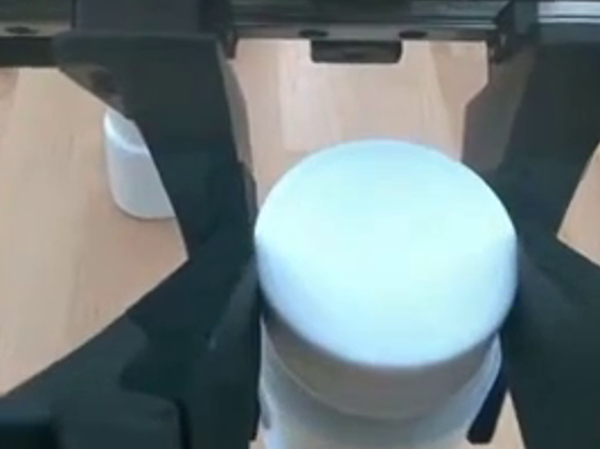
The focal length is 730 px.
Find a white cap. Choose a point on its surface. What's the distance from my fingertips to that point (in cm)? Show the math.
Where the fingertips would meet: pixel (370, 277), depth ~ 10.9 cm
White cap: pixel (384, 224), depth ~ 10.4 cm
Ahead = object depth - fingertip depth = 10.4 - 10.9 = -0.5 cm
Right of the fingertips ~ 0.2 cm
Down from the fingertips ~ -0.8 cm
Distance = sqrt(ahead**2 + right**2 + down**2) = sqrt((-0.5)**2 + 0.2**2 + (-0.8)**2) = 1.0 cm
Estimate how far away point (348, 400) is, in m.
0.100
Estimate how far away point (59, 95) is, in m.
0.387
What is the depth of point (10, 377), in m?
0.289
